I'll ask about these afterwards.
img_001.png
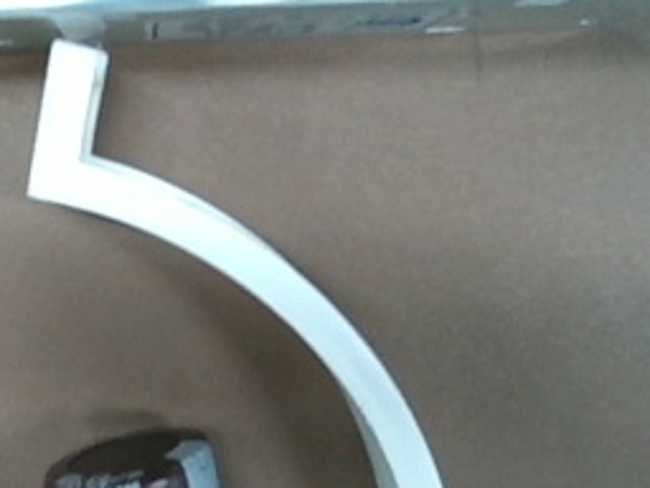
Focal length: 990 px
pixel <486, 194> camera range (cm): 19.0
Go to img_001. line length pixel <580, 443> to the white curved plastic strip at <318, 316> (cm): 6.6
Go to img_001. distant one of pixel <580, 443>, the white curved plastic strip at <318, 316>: pixel <580, 443>
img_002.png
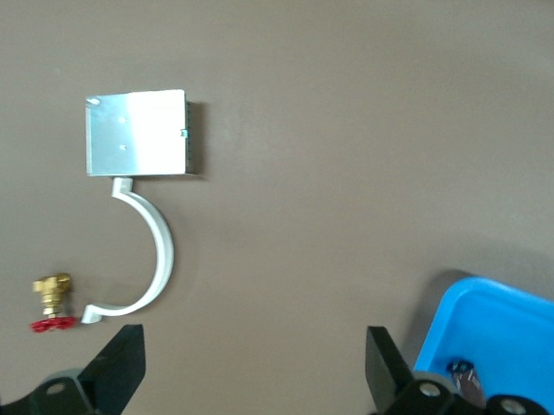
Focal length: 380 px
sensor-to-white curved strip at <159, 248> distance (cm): 46.4
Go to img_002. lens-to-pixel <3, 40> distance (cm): 52.7
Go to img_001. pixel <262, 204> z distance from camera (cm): 18.2
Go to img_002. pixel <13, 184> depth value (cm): 53.3
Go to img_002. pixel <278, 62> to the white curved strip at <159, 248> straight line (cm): 26.9
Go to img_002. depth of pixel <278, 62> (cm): 45.0
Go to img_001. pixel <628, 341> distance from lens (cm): 19.7
